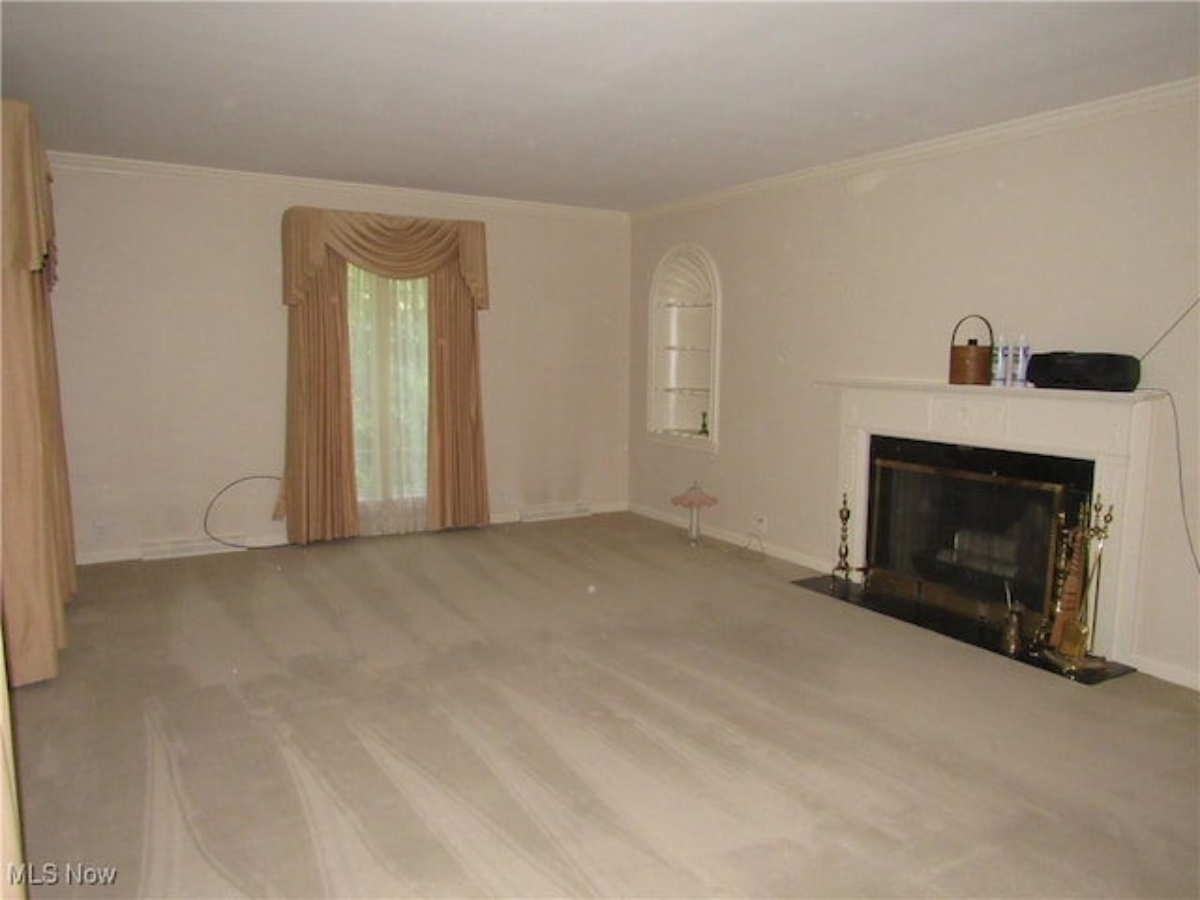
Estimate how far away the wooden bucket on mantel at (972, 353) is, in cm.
438.3
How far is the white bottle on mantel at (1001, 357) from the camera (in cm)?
425.8
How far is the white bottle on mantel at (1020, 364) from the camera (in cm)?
419.5
